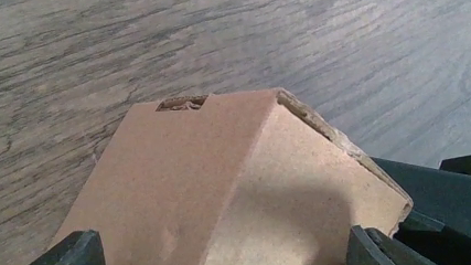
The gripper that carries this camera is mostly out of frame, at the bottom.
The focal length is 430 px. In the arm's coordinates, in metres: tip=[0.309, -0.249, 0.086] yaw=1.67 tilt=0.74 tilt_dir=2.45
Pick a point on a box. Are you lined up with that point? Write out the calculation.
Box: at (224, 201)
Going straight down, the gripper lands at: (225, 255)
Error right in the picture ≈ -0.005 m
Error up in the picture ≈ 0.014 m
Picture right, in the arm's axes = (cos(yaw), sin(yaw)) = (cos(1.67), sin(1.67)) = (-0.099, 0.995)
Picture up, in the arm's axes = (-sin(yaw), cos(yaw)) = (-0.995, -0.099)
Move = error right × picture right + error up × picture up = -0.005 × (-0.099, 0.995) + 0.014 × (-0.995, -0.099) = (-0.013, -0.006) m
New position = tip + move = (0.309, -0.249) + (-0.013, -0.006) = (0.296, -0.255) m
Distance to move = √((-0.013)² + (-0.006)²) = 0.014 m
Lined up (within 0.02 m)? 0.014 < 0.02, so yes
